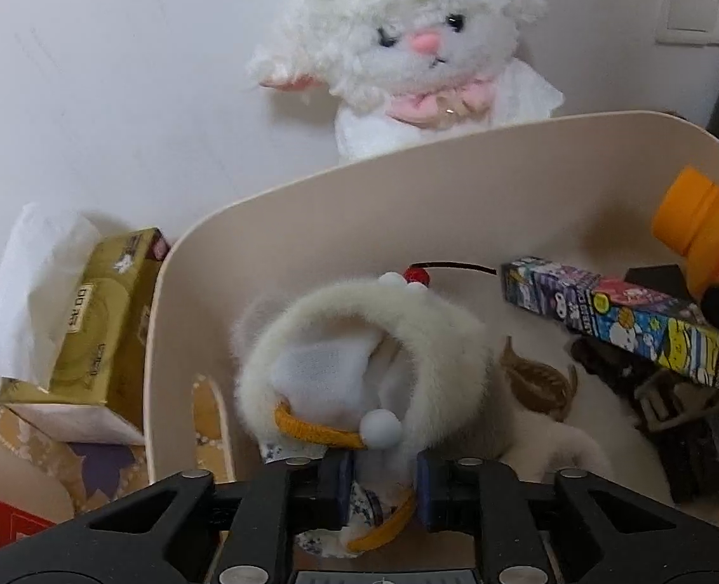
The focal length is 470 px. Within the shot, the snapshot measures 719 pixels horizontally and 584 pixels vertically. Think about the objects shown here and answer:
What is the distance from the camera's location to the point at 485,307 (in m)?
0.293

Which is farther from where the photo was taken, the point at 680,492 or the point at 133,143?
the point at 133,143

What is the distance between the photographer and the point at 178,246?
0.685 feet

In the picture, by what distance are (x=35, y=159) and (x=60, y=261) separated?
7.7 cm

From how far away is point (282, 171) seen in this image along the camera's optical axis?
1.161ft

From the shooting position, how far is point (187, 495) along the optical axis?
79 mm

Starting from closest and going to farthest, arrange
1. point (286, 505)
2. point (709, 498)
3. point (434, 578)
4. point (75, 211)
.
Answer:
point (434, 578) < point (286, 505) < point (709, 498) < point (75, 211)

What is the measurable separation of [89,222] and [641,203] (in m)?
0.389

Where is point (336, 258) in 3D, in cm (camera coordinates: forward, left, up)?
(25.4, 1.2, 1.8)

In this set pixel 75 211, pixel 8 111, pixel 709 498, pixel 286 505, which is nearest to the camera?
pixel 286 505

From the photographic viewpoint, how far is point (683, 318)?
0.577 ft

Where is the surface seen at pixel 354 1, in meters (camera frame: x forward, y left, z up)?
(0.204, 0.004, 0.144)

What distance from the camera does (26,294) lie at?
0.238m

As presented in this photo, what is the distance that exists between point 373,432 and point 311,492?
2.6cm

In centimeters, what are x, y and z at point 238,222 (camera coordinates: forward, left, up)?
(21.9, 5.7, 3.3)

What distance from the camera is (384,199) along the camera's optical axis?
240mm

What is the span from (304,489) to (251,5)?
0.929 ft

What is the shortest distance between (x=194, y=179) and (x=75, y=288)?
4.62 inches

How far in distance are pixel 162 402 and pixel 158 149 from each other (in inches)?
8.22

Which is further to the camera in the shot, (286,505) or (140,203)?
(140,203)

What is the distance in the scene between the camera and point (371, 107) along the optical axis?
0.791 ft

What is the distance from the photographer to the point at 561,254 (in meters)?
0.296

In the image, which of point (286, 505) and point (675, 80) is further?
point (675, 80)
